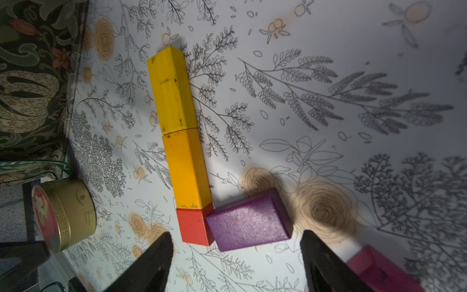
TCP correction for the magenta block at (379, 270) (inches) = 2.8 to the right; 0.0 down
hand lateral shift for the gold tin at (63, 214) (inches) = 9.2 to the left
forward fingertip travel left to the gold tin at (63, 214) (inches) = 3.8
depth of the purple block at (250, 222) (inches) = 4.4
the magenta block at (379, 270) range from camera (inches) = 3.2
L/R offset from the jaws to the purple block at (250, 222) (inches) = 0.4 to the right
